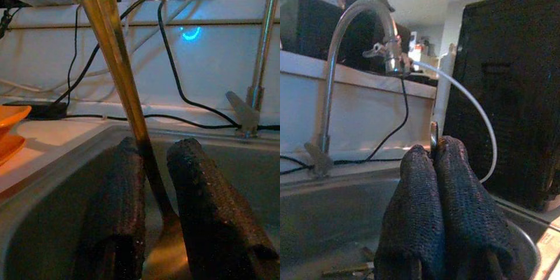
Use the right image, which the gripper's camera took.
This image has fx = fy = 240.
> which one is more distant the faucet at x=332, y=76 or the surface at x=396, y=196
The faucet at x=332, y=76, it's more distant.
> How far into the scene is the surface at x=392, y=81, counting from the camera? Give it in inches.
Estimated at 23.6 inches.
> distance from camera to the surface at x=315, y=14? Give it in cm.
Depth: 51.1 centimeters.
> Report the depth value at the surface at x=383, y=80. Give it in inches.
That's 22.7 inches.
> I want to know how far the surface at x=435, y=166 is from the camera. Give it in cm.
It's about 8.5 centimeters away.
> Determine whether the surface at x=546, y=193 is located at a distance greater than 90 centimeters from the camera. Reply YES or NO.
NO.
